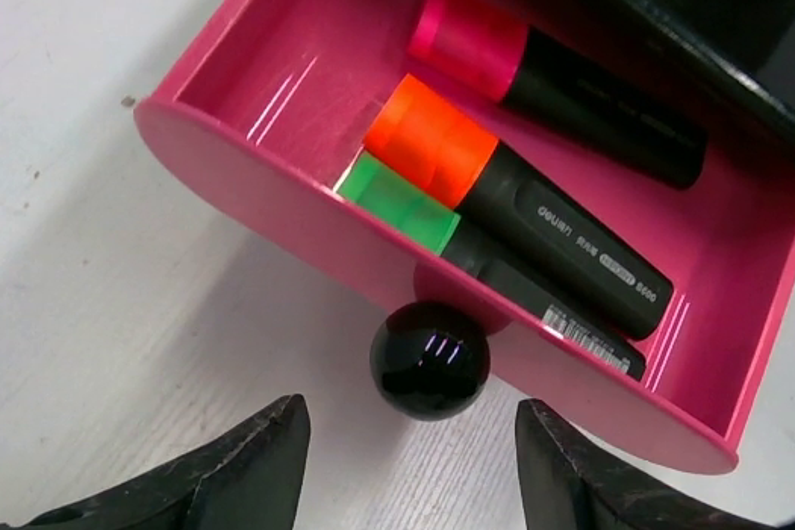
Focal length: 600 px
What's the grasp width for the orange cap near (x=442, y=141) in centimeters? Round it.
About 3 cm.

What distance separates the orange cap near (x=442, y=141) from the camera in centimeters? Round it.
About 17 cm.

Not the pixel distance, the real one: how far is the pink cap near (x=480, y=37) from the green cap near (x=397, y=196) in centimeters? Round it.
About 6 cm.

